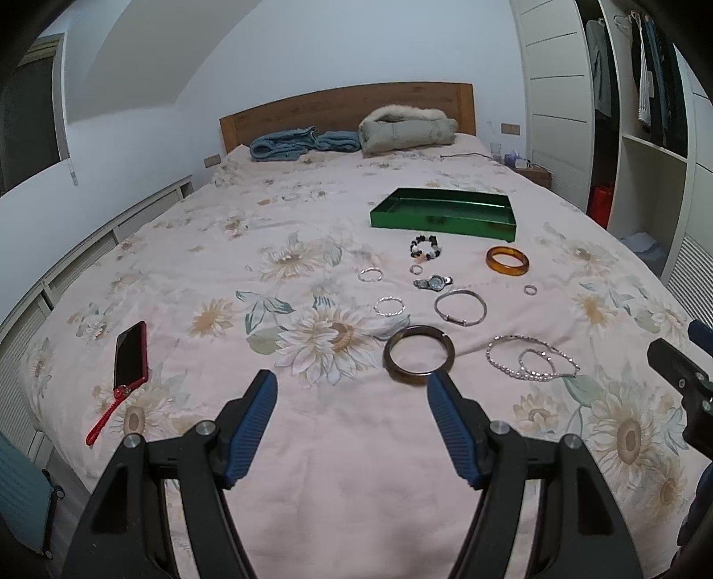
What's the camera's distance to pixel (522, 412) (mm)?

206 mm

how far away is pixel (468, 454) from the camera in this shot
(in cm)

6.7 cm

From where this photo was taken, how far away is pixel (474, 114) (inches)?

58.7 in

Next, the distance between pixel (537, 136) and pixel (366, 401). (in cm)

219.4 cm

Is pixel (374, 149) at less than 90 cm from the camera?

No

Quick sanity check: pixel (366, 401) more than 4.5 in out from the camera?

Yes

